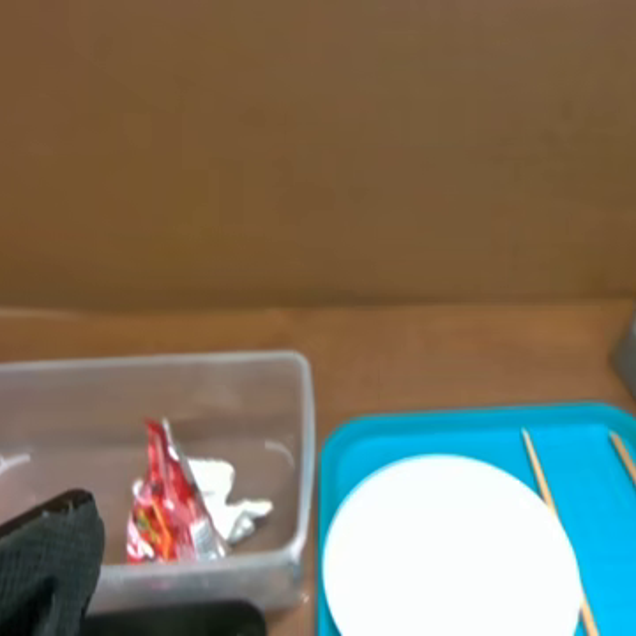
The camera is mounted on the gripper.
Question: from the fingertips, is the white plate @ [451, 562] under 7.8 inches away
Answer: no

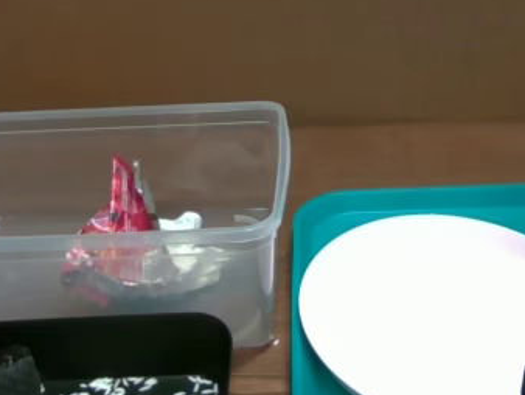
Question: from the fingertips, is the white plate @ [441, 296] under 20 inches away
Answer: yes

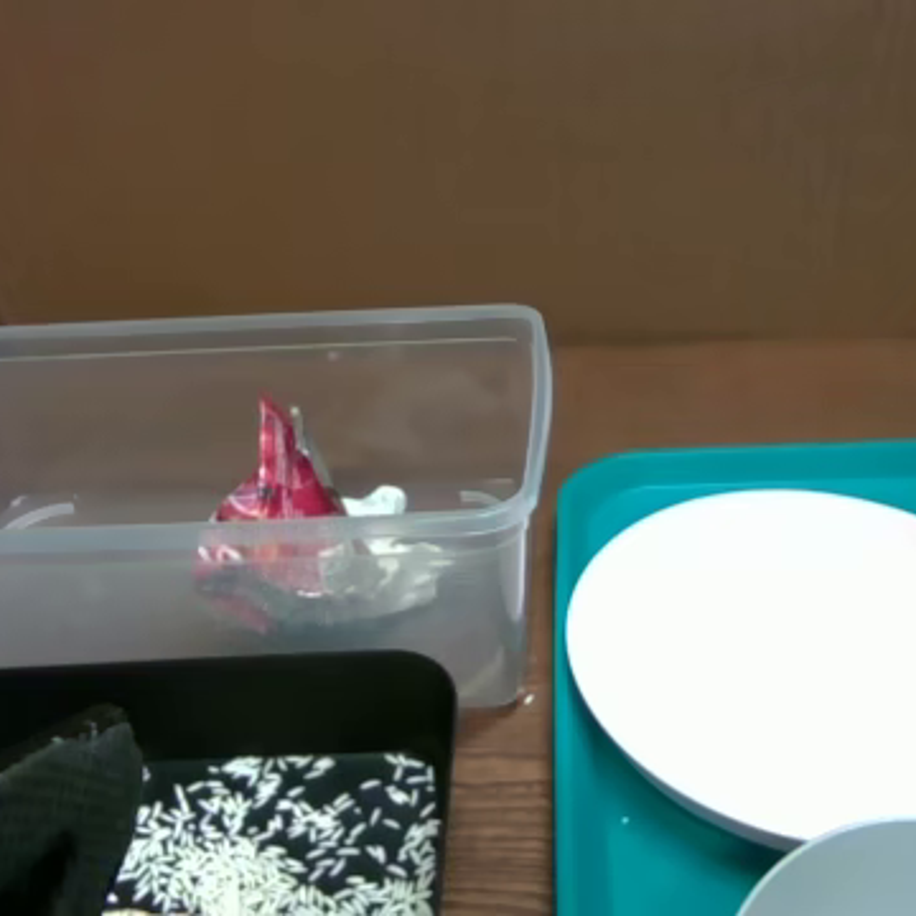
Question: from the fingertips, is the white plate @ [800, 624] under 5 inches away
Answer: no

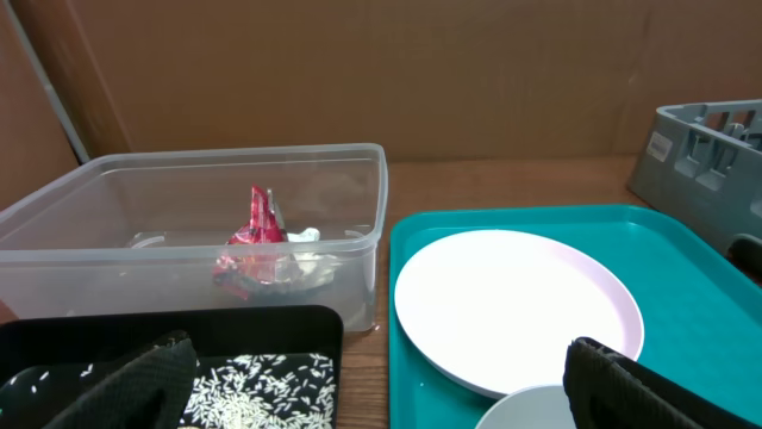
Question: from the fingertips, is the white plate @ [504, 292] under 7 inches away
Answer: no

